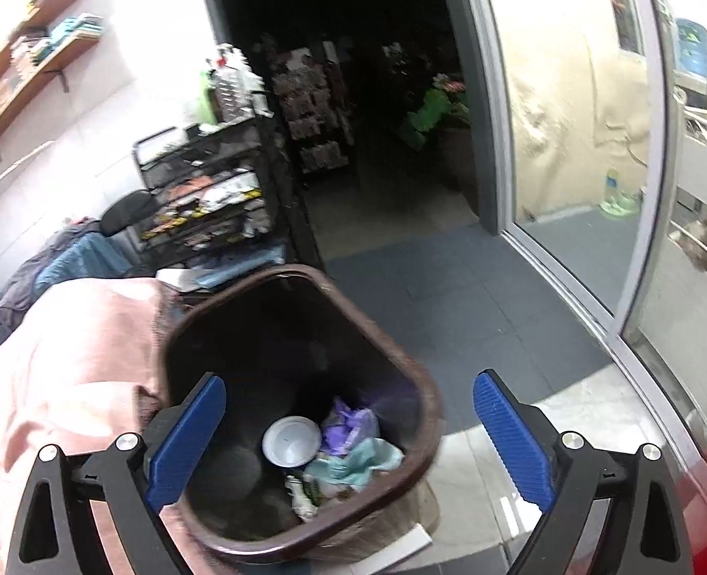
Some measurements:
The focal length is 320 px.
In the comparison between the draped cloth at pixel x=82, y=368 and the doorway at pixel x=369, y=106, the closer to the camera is the draped cloth.
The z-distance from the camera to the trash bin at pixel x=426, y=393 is 20.4 cm.
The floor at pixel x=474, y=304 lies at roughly 116.6 cm from the camera.
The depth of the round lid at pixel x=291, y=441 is 47.2 cm.
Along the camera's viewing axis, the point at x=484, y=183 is 141.2 cm out.
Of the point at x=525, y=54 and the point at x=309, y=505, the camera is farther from the point at x=525, y=54.
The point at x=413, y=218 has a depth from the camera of 188.5 cm.
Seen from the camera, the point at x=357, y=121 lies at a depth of 323.0 cm.
